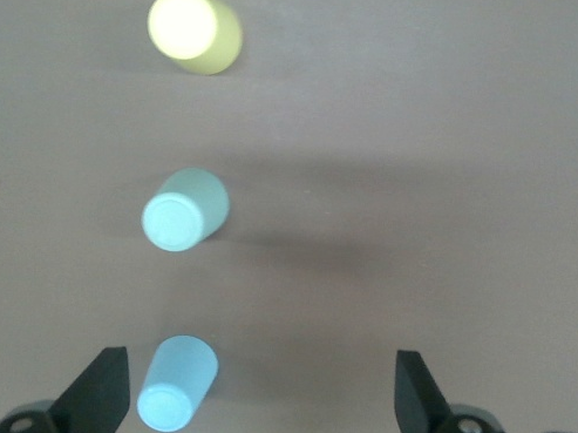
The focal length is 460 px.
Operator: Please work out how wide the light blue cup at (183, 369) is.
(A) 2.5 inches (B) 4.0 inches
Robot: (A)
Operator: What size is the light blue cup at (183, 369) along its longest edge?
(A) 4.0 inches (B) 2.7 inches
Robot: (A)
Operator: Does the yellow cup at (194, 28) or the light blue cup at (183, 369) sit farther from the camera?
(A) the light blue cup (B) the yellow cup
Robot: (A)
